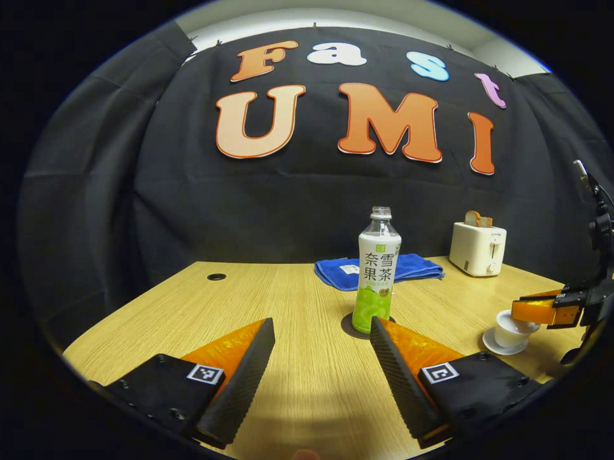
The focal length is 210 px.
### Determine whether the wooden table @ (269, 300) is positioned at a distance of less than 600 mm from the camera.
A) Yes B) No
A) Yes

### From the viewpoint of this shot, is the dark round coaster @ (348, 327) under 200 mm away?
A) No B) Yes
A) No

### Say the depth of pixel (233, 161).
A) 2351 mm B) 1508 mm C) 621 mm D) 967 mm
C) 621 mm

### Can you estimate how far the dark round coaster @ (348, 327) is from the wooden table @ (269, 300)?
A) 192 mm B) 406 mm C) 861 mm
A) 192 mm

